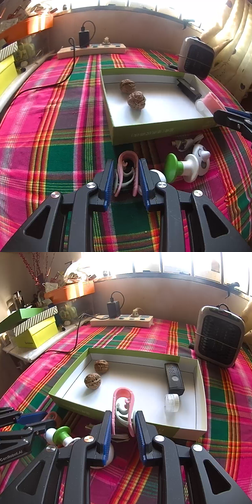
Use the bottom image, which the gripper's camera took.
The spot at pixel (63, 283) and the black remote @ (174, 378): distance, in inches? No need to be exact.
25 inches.
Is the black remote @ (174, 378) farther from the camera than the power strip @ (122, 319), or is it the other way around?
The power strip.
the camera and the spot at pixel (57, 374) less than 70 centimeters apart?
Yes.
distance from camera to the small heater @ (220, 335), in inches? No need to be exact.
8 inches.
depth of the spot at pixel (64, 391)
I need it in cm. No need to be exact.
22 centimeters.
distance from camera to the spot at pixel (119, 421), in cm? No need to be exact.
11 centimeters.
